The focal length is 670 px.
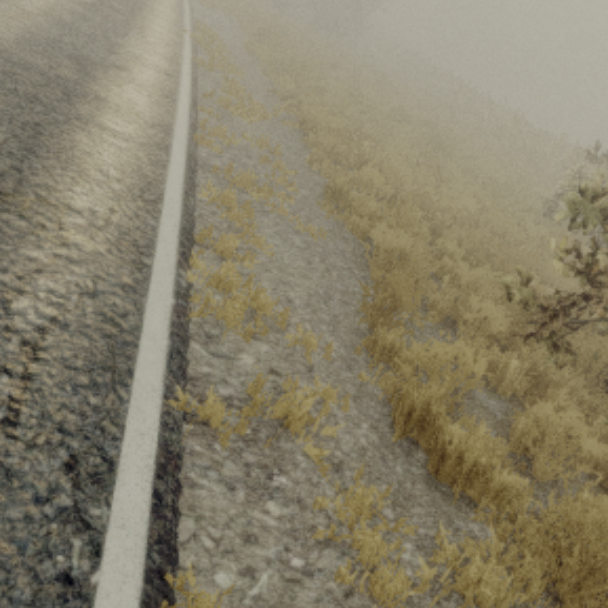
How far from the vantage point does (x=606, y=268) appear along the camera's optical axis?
604 cm

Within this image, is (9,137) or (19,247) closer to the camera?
(19,247)

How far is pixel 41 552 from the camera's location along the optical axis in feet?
9.62

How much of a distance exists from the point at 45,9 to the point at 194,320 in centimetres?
822

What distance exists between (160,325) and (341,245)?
11.7 feet

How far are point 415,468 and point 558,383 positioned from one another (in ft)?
7.60

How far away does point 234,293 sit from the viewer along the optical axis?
5.49m

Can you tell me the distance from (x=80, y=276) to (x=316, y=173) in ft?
19.7

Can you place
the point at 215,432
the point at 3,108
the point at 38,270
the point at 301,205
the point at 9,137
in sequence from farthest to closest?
the point at 301,205
the point at 3,108
the point at 9,137
the point at 38,270
the point at 215,432

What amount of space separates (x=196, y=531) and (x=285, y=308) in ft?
7.89

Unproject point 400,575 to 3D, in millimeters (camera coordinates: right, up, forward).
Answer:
(505, -1279, 3553)

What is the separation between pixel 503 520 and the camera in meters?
4.38

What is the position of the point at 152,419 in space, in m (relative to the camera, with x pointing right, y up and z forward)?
(-0.74, -0.55, 3.82)

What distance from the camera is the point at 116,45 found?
431 inches

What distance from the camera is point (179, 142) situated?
319 inches

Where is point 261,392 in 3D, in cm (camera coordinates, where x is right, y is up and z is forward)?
(-24, -53, 468)

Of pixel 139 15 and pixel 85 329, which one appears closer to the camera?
pixel 85 329

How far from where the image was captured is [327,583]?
3.56 m

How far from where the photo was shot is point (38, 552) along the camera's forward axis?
2929mm

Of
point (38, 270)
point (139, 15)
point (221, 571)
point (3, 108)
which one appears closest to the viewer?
point (221, 571)

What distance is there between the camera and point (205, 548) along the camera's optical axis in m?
3.42

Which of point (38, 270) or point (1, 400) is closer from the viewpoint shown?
point (1, 400)
